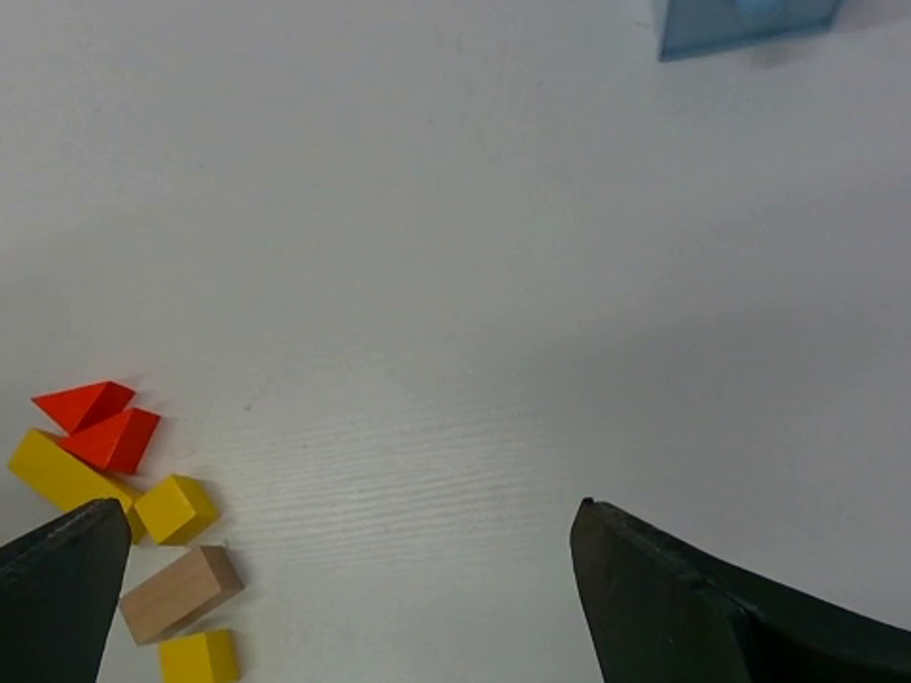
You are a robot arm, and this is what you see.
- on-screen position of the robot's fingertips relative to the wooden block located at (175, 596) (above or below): above
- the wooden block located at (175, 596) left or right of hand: left
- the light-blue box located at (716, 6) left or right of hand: right
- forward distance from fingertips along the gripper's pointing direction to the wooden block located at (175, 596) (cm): 7.7
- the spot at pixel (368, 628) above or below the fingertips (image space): below
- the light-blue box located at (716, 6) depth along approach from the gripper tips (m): 0.257
